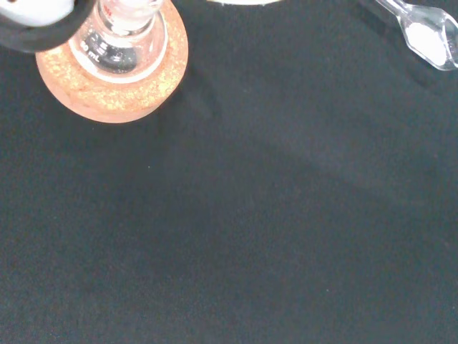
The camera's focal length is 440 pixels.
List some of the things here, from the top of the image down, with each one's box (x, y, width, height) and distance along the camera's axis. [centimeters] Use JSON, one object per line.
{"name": "clear plastic spoon", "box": [376, 0, 82, 71], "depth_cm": 35.0}
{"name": "clear glass flask", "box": [69, 0, 98, 84], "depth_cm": 20.9}
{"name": "round cork ring", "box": [36, 0, 152, 123], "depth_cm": 22.0}

